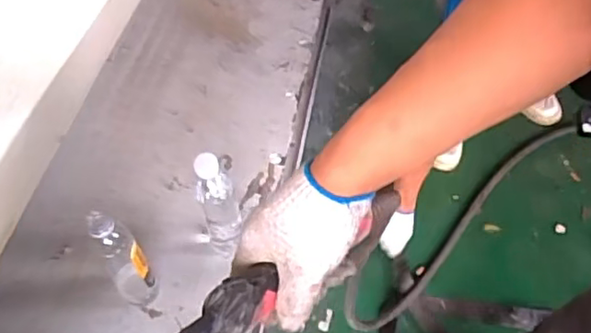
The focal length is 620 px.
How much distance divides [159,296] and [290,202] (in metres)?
0.504

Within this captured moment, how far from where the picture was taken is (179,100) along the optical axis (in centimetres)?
113.6

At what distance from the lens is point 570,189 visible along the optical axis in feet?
5.036

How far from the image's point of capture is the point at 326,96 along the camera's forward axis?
5.907 feet

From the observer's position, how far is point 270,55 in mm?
1199

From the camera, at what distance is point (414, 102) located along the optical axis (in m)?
0.433

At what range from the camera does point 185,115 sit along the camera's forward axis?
1116mm

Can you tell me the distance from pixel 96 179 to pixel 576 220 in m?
1.126

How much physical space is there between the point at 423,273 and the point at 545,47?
3.600ft

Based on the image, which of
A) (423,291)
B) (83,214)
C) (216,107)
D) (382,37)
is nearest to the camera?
(83,214)

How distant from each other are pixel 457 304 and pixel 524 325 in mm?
146

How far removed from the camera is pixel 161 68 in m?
1.200

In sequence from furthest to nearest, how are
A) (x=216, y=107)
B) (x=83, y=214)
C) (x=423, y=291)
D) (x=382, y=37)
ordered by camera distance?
(x=382, y=37) > (x=423, y=291) > (x=216, y=107) > (x=83, y=214)

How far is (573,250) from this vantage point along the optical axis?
1.466 meters

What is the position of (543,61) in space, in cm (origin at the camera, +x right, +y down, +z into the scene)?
(16.9, -7.2, 41.8)

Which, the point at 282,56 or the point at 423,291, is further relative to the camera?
the point at 423,291

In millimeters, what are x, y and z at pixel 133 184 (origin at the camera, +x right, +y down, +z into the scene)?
(-274, 30, 1043)

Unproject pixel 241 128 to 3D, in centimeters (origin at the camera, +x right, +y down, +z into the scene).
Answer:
(-9.5, -6.8, 108.8)

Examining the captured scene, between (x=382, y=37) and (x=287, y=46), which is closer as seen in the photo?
(x=287, y=46)

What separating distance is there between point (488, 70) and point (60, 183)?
0.799 m

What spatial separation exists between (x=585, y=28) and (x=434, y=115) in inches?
4.37

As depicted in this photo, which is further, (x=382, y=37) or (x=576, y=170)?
(x=382, y=37)

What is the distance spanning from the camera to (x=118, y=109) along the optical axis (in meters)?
1.107
